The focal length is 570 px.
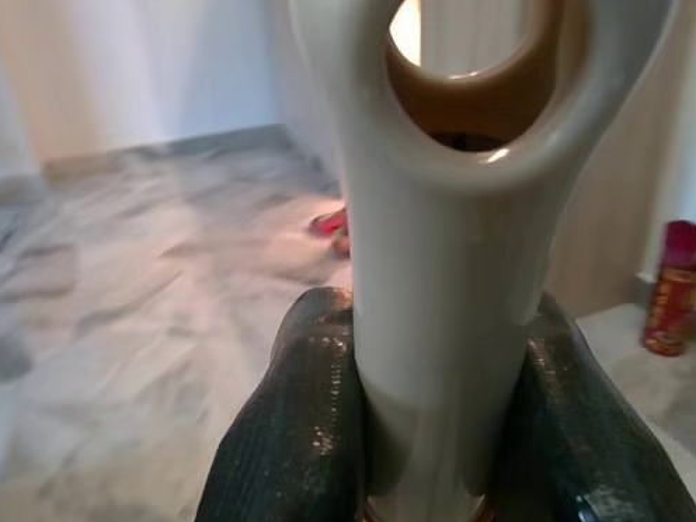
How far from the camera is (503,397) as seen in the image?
0.066 meters

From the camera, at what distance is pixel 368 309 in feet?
0.211

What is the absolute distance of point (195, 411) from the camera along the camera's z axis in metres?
1.162

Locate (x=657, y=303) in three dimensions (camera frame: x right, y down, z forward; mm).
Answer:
(668, 92, 1196)

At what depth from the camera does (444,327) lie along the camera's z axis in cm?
6.0

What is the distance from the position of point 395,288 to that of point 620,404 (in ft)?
0.112

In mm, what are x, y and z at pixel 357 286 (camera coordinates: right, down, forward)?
(1, 3, 66)

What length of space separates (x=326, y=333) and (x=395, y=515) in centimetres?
3.2

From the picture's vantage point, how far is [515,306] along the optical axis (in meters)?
0.061

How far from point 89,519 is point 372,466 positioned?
42.00 inches

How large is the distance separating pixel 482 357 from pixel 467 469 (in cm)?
1.9

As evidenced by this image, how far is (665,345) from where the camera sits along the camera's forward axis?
1211 mm

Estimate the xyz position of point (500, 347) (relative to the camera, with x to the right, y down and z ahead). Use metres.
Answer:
(0.017, 0.010, 0.063)

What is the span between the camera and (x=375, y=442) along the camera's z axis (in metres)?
0.075

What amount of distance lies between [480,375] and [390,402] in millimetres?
12

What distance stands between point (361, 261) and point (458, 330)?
0.013 metres

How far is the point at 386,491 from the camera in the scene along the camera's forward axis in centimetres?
7.9

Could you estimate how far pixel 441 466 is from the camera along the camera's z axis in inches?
2.91
